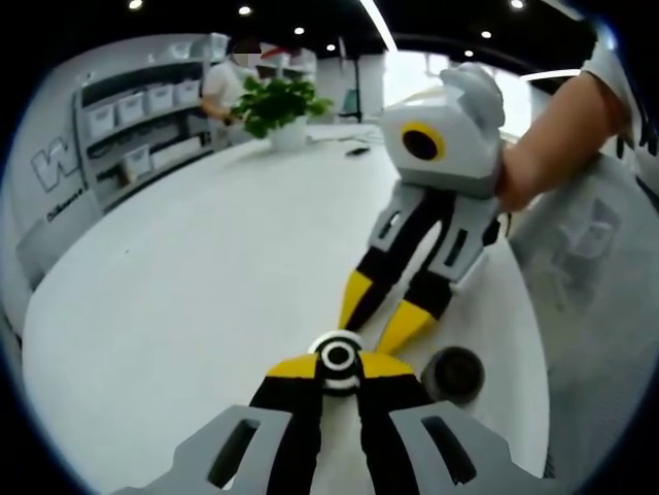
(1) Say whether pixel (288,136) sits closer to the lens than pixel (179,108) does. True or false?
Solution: True
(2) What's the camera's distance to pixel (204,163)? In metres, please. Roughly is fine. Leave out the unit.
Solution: 0.80
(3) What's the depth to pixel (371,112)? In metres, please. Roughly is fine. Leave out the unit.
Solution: 3.99
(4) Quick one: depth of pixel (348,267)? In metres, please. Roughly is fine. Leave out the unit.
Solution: 0.21
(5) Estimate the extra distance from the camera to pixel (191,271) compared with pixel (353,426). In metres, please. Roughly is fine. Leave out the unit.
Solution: 0.12
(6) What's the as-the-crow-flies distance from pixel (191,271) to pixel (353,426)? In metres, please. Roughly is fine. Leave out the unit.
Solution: 0.23
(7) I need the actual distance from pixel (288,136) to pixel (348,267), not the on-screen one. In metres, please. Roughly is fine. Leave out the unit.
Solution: 0.66
